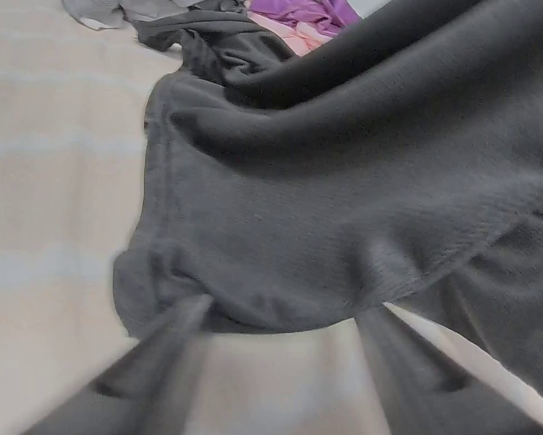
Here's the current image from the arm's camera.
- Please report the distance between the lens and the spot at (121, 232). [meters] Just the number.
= 0.126
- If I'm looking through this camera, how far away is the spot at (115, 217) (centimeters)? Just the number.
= 12.8
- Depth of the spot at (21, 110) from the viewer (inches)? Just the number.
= 5.3
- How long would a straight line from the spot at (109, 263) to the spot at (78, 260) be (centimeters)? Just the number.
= 1.3
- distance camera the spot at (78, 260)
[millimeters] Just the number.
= 108
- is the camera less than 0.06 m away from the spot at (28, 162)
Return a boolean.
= false
